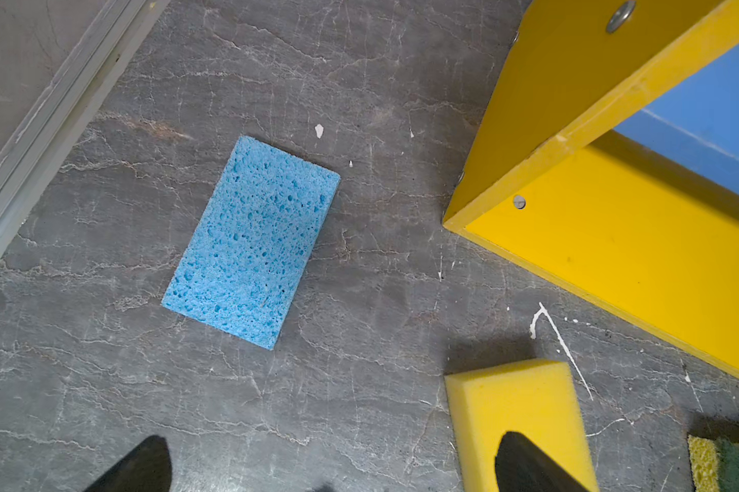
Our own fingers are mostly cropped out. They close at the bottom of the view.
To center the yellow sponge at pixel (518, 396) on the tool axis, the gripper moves 4.4 inches right and 2.8 inches down.
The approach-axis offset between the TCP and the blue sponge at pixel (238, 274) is 5.3 inches.
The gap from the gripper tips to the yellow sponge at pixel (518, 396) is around 6.3 inches.
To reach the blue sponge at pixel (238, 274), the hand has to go left.
